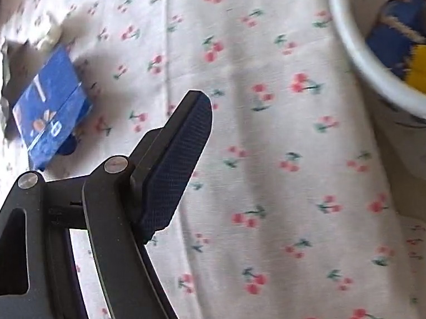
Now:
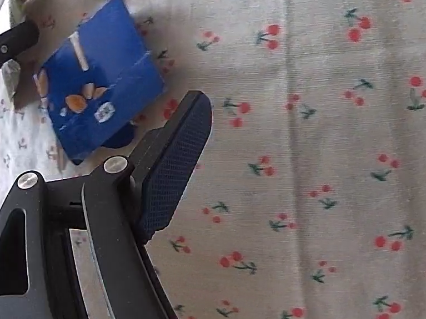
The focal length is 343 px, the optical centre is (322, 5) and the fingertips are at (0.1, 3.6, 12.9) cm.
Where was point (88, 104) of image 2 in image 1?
[46, 124]
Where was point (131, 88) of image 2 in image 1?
[70, 110]
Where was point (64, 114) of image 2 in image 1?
[32, 134]
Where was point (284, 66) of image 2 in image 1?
[164, 85]
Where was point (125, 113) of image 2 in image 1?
[67, 128]
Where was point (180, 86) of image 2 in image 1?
[104, 106]
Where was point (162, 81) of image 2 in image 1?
[89, 103]
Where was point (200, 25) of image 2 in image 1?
[115, 61]
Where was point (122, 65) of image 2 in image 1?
[65, 95]
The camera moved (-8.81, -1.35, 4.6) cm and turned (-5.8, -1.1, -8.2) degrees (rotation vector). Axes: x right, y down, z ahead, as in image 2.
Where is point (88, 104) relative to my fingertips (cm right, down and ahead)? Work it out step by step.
In image 1: (46, 124)
Lens distortion: too large to triangulate
Depth by eye ≈ 15.4 cm
Right of the camera ≈ -13.2 cm
Down from the camera ≈ 5.6 cm
From the fingertips = (right, down, depth) - fingertips = (-13.2, 5.6, 15.4) - (0.1, 3.6, 12.9) = (-13.3, 2.0, 2.5) cm
Between the fingers? no
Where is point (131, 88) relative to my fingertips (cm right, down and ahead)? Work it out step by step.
In image 1: (70, 110)
Lens distortion: too large to triangulate
Depth by eye ≈ 15.6 cm
Right of the camera ≈ -10.0 cm
Down from the camera ≈ 4.4 cm
From the fingertips = (right, down, depth) - fingertips = (-10.0, 4.4, 15.6) - (0.1, 3.6, 12.9) = (-10.1, 0.8, 2.7) cm
Between the fingers? no
